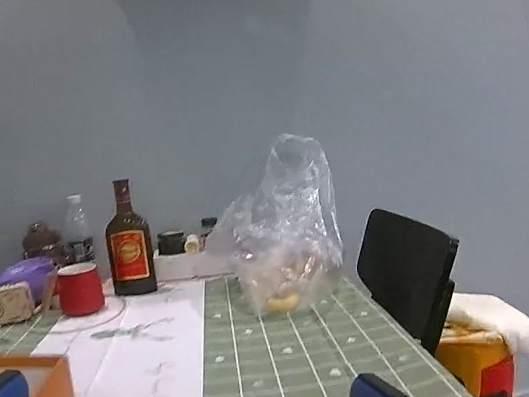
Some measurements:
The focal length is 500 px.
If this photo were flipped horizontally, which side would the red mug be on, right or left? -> right
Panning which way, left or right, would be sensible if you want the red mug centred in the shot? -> left
